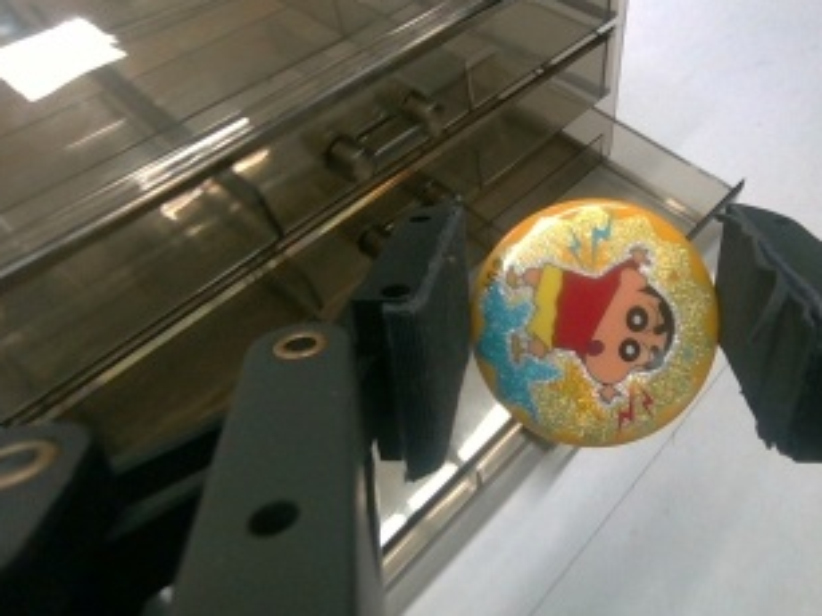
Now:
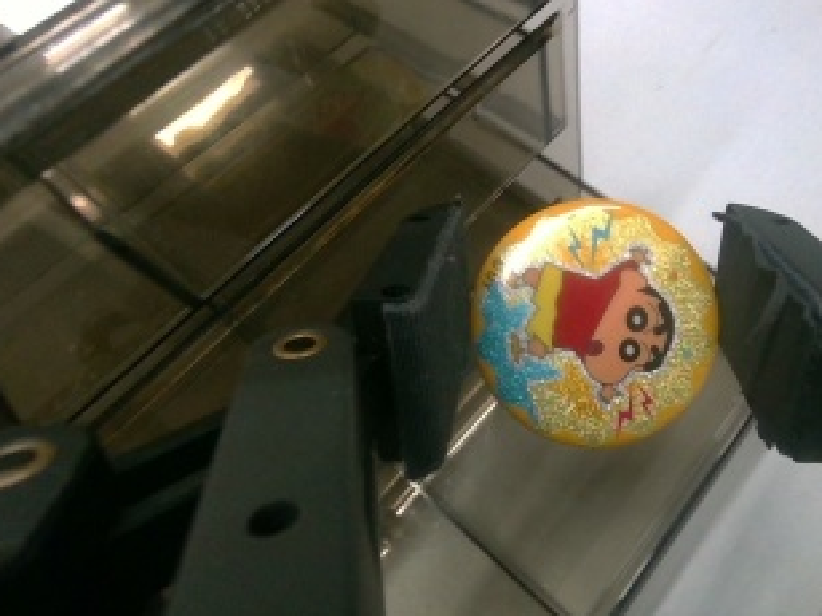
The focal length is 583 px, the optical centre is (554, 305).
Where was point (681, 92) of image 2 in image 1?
[667, 102]
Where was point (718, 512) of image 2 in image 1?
hidden
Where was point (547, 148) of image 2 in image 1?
[596, 103]
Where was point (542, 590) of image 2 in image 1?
hidden
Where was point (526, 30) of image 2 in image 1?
[599, 32]
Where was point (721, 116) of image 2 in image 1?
[691, 115]
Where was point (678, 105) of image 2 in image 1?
[665, 108]
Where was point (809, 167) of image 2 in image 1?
[743, 143]
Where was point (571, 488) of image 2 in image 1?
hidden
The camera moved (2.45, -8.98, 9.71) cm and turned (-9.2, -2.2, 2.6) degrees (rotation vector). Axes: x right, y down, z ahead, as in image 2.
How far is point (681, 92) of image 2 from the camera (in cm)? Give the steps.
Same point in image 1: (667, 102)
Lens distortion: small
Corrected for the turn = (667, 102) rotated by (9.2, 2.2, -2.6) degrees = (687, -19)
Parallax in y = -19 - 92 = -111 px
Pixels from centre = -19 - 305 = -324 px
Depth = (focal length * move down - pixels from centre * move ahead) / parallax = (583 * (-8.98) - (-324) * 9.71) / (-111) = (-5235.34 - (-3146.04)) / (-111) = -2089.3 / (-111) = 18.8 cm
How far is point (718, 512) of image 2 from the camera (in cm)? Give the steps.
Same point in image 1: hidden, so can't triangulate
Depth by eye ~ 13.2 cm
